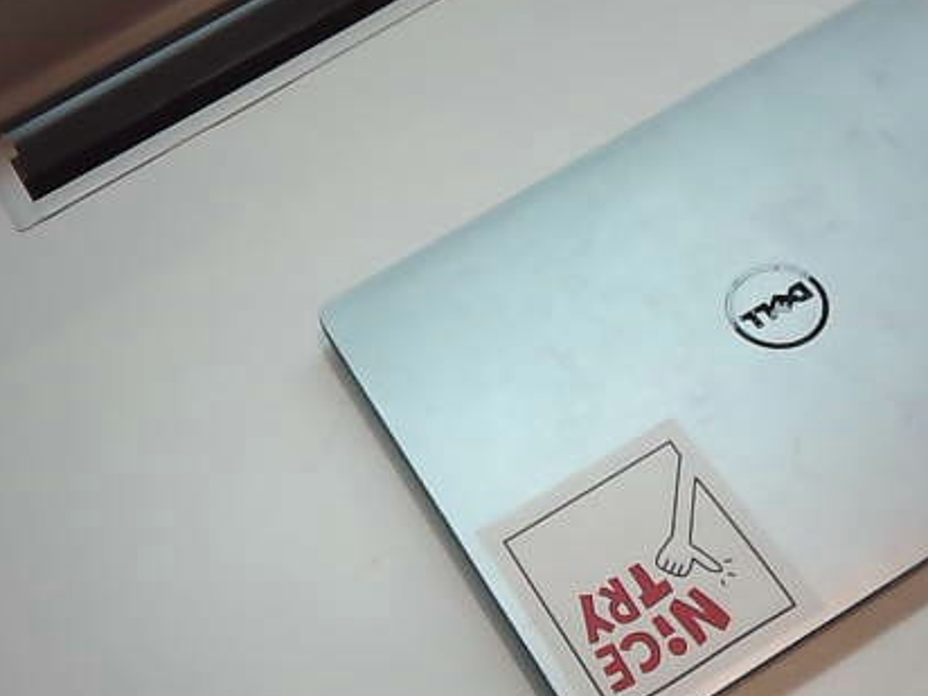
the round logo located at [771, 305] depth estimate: 42cm
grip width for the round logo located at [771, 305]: 4cm
